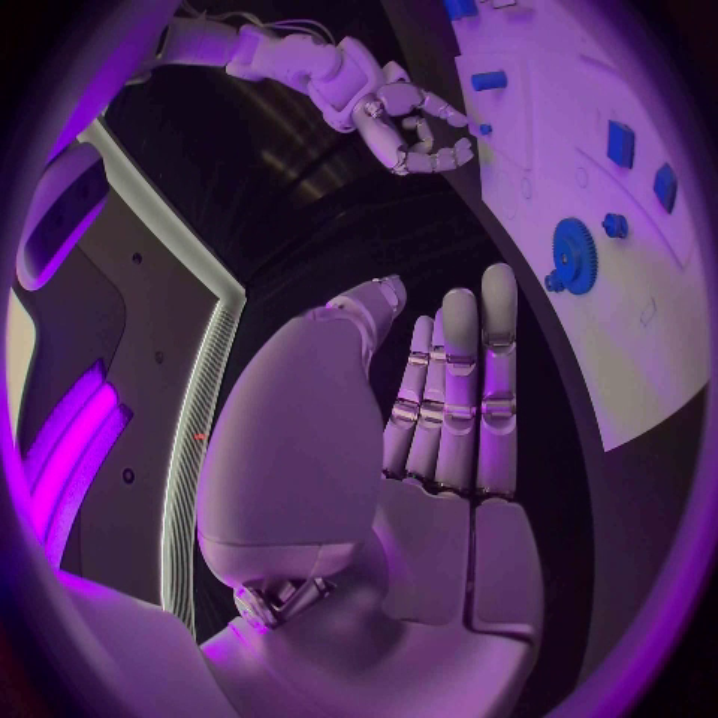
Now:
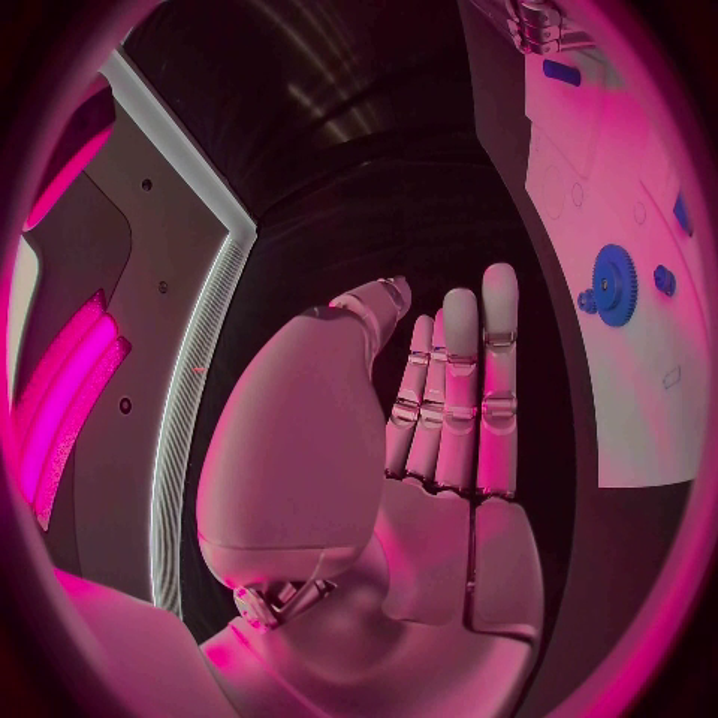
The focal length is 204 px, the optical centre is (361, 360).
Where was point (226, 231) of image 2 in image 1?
[216, 298]
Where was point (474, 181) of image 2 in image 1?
[442, 208]
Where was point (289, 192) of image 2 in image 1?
[272, 253]
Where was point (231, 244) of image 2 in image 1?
[222, 310]
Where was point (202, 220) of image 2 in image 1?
[192, 290]
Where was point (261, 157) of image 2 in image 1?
[243, 224]
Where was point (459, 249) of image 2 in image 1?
[437, 275]
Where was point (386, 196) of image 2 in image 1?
[363, 242]
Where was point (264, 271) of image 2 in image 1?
[255, 333]
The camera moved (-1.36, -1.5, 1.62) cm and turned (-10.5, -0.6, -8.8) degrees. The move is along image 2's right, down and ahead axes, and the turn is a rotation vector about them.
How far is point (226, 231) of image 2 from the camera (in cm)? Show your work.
Same point in image 1: (216, 298)
Lens distortion: too large to triangulate
Depth by eye ≈ 146.8 cm
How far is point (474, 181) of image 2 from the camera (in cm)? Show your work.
Same point in image 1: (442, 208)
Lens distortion: too large to triangulate
Depth by eye ≈ 68.8 cm
